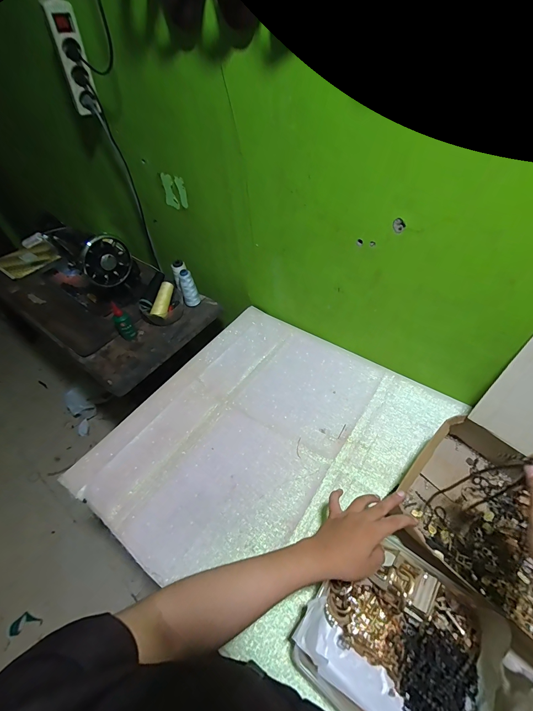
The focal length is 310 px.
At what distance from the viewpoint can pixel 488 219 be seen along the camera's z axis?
0.436 meters

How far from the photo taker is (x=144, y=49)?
0.548m

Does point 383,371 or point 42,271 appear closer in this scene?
point 383,371

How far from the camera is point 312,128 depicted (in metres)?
0.482

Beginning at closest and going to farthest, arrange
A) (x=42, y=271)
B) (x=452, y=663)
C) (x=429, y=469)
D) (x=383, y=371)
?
1. (x=452, y=663)
2. (x=429, y=469)
3. (x=383, y=371)
4. (x=42, y=271)

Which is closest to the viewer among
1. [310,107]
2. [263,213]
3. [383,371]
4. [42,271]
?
[310,107]

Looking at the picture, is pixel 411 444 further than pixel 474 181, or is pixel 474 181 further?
pixel 411 444

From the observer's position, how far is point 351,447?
615mm

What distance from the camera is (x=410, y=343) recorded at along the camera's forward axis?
638mm

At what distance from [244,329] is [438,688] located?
70.0 cm

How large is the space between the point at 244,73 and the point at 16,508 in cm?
165.1

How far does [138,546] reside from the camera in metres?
0.526

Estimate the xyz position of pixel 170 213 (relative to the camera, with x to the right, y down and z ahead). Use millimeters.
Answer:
(-271, -397, 859)

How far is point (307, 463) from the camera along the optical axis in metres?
0.600

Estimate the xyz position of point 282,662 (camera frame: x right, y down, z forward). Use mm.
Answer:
(22, 425, 430)

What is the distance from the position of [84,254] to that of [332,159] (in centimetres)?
59.1

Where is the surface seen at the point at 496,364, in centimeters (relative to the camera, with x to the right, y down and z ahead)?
(39.2, 1.5, 52.7)

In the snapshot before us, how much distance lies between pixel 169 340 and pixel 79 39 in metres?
0.627

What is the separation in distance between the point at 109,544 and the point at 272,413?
3.361 ft

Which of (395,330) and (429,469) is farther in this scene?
(395,330)

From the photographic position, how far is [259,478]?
59.1 centimetres

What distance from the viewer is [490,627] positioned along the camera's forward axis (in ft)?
1.253

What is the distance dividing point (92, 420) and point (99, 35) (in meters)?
1.418
